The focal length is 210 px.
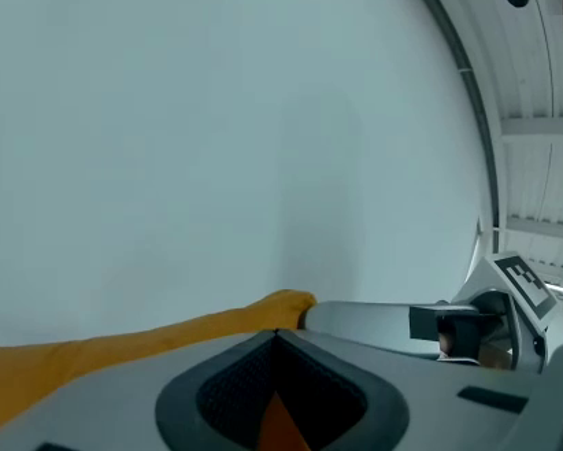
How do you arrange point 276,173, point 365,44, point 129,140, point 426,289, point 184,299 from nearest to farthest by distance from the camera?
point 129,140
point 184,299
point 276,173
point 365,44
point 426,289

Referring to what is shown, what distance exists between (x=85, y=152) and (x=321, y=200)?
0.395 metres

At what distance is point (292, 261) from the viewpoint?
15.23 inches

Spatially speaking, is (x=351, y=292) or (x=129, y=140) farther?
(x=351, y=292)

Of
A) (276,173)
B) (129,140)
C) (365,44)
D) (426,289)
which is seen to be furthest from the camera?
(426,289)

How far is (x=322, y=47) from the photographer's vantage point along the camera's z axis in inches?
14.65

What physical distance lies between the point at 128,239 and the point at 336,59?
0.546m

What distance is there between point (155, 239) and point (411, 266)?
78.8 centimetres

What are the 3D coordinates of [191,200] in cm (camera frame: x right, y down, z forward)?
(-12.8, -3.5, 27.8)

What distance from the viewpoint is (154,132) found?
0.784 feet

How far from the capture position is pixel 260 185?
0.335 metres

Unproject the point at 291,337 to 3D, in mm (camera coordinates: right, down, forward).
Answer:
(5, 56, 95)

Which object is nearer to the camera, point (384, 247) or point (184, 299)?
point (184, 299)

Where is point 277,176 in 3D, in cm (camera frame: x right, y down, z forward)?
(-0.7, -8.5, 35.0)

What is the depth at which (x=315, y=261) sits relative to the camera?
419 millimetres

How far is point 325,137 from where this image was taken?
39.9cm

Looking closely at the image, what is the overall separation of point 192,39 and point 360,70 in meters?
0.413

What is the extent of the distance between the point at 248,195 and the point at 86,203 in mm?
231

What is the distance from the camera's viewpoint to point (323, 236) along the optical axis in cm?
42.4

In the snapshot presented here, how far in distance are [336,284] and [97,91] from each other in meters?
0.558

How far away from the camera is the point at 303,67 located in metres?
0.353

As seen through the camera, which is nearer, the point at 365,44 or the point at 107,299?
the point at 107,299

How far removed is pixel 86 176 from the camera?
199 mm
